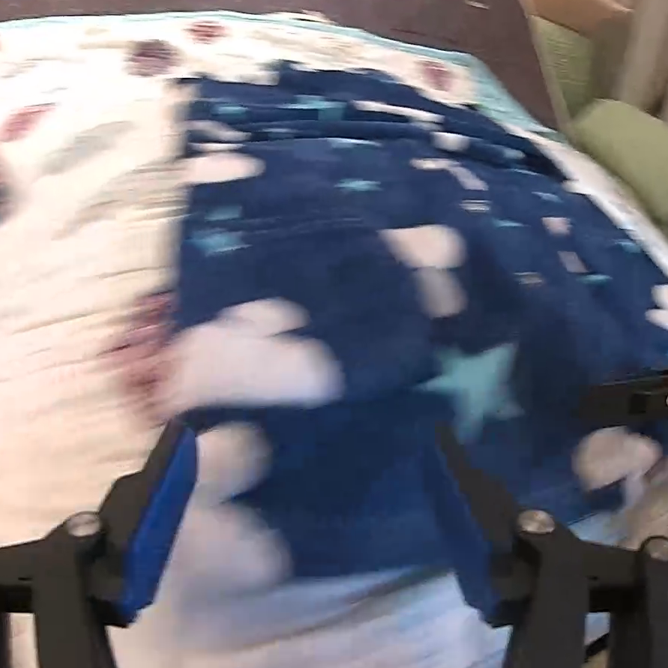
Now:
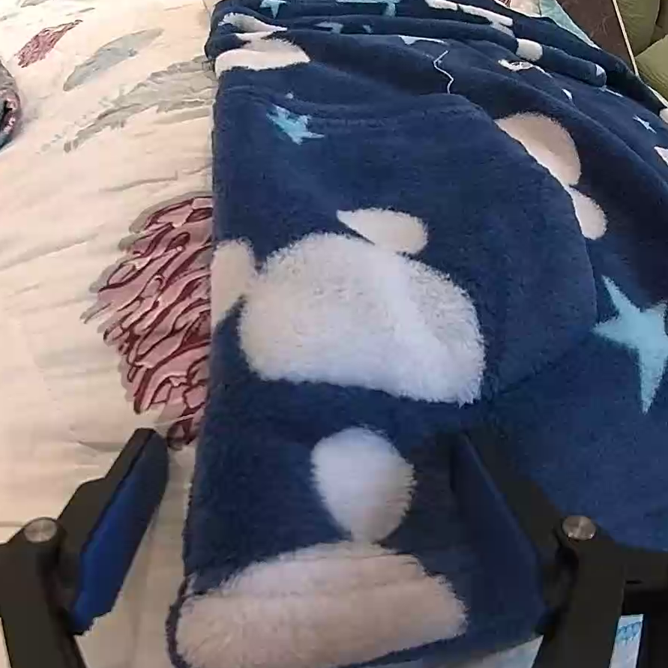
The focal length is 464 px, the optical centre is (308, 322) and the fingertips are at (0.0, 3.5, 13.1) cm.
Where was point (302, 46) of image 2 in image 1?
[255, 158]
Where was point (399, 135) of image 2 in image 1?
[310, 245]
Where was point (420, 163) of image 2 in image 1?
[323, 267]
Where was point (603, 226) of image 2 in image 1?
[463, 302]
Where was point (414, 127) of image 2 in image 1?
[322, 239]
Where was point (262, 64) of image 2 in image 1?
[221, 177]
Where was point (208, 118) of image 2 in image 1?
[179, 218]
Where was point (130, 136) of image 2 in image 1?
[116, 229]
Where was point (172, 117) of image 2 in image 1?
[149, 215]
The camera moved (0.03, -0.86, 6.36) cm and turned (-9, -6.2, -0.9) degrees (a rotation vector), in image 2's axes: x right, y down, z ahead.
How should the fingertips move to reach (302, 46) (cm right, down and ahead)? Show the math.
Match in image 1: (255, 158)
Lens distortion: too large to triangulate
Depth ~ 24.1 cm
Right of the camera ~ -0.3 cm
Down from the camera ~ -16.5 cm
From the fingertips = (right, down, depth) - fingertips = (-0.3, -16.5, 24.1) - (0.0, 3.5, 13.1) = (-0.3, -20.0, 11.0) cm
Would closing now pinch that exact spot? no
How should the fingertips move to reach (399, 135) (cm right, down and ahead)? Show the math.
Match in image 1: (310, 245)
Lens distortion: too large to triangulate
Depth ~ 15.9 cm
Right of the camera ~ 3.4 cm
Down from the camera ~ -6.9 cm
From the fingertips = (right, down, depth) - fingertips = (3.4, -6.9, 15.9) - (0.0, 3.5, 13.1) = (3.4, -10.4, 2.8) cm
Would closing now pinch that exact spot? no
